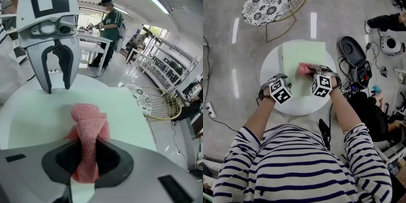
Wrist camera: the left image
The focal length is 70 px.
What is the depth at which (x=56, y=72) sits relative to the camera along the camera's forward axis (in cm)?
114.8

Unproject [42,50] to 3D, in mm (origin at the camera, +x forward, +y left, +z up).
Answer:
(71, 93, 88)

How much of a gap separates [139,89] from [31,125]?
0.92 m

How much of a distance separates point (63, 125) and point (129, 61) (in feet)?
12.43

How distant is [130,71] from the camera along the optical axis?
2437 millimetres

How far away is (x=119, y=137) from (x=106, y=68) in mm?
2097

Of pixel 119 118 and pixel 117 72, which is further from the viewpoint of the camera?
pixel 117 72

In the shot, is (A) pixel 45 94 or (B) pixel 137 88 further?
(B) pixel 137 88

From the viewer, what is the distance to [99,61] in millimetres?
1677

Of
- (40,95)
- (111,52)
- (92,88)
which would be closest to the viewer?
(40,95)

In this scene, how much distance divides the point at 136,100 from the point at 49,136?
734mm

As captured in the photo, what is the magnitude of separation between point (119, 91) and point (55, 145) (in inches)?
7.95

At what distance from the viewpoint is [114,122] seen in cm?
14.3

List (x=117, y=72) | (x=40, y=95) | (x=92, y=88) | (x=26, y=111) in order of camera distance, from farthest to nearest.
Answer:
(x=117, y=72), (x=92, y=88), (x=40, y=95), (x=26, y=111)

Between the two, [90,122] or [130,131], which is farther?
[130,131]

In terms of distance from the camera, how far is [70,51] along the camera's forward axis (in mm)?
109

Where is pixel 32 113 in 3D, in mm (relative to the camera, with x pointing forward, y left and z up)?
(93, 136, -25)

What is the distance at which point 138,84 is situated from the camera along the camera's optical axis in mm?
2043

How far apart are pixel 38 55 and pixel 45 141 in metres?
0.15

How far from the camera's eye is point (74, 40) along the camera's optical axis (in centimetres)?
10.2

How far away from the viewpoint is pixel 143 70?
113.95 inches

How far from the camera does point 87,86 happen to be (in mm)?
262

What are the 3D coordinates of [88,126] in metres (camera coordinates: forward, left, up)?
(0.091, 0.017, -0.035)
